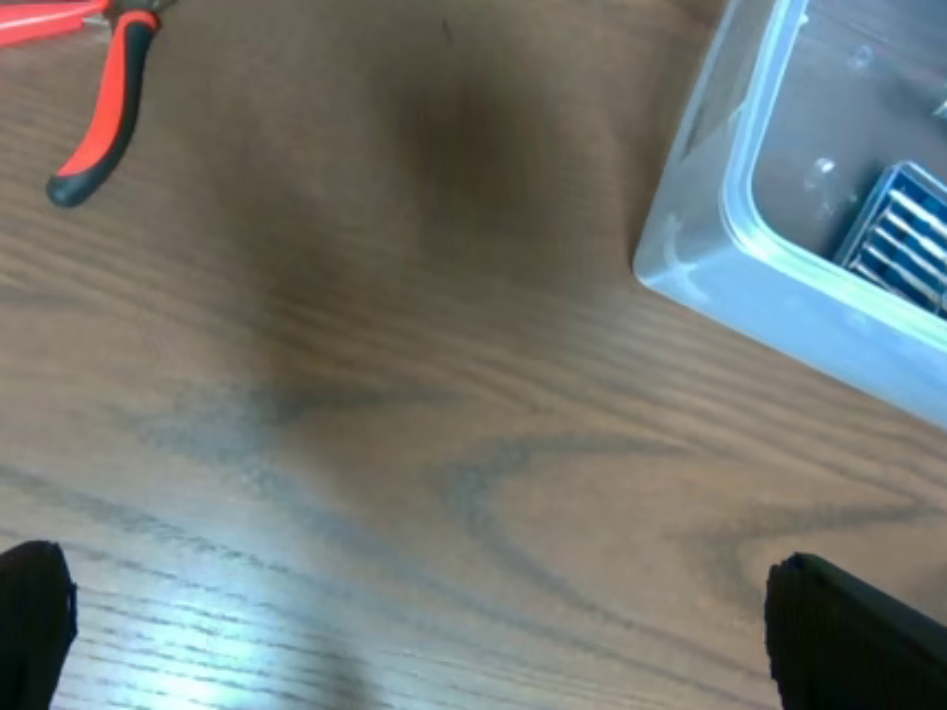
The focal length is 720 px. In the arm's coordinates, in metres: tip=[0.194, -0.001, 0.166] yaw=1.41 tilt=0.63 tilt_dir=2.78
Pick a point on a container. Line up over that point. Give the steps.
Container: pixel (868, 18)
Spot straight below the gripper: (348, 498)
Error right in the image: about 0.236 m
Error up in the image: about 0.220 m
Image right, in the arm's axes = (cos(yaw), sin(yaw)) = (cos(1.41), sin(1.41)) = (0.160, 0.987)
Image up, in the arm's axes = (-sin(yaw), cos(yaw)) = (-0.987, 0.160)
Move = error right * image right + error up * image up = 0.236 * (0.160, 0.987) + 0.220 * (-0.987, 0.160) = (-0.179, 0.268) m
New position = tip + move = (0.194, -0.001) + (-0.179, 0.268) = (0.015, 0.267) m
Distance to move = sqrt((-0.179)^2 + 0.268^2) = 0.322 m
Lined up already (within 0.02 m)? 0.322 >= 0.02, so no
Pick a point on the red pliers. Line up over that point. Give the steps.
Red pliers: pixel (132, 3)
Spot straight below the gripper: (348, 498)
Error right in the image: about -0.091 m
Error up in the image: about 0.192 m
Image right, in the arm's axes = (cos(yaw), sin(yaw)) = (cos(1.41), sin(1.41)) = (0.160, 0.987)
Image up, in the arm's axes = (-sin(yaw), cos(yaw)) = (-0.987, 0.160)
Move = error right * image right + error up * image up = -0.091 * (0.160, 0.987) + 0.192 * (-0.987, 0.160) = (-0.204, -0.059) m
New position = tip + move = (0.194, -0.001) + (-0.204, -0.059) = (-0.010, -0.060) m
Distance to move = sqrt((-0.204)^2 + (-0.059)^2) = 0.212 m
Lined up already (within 0.02 m)? 0.212 >= 0.02, so no
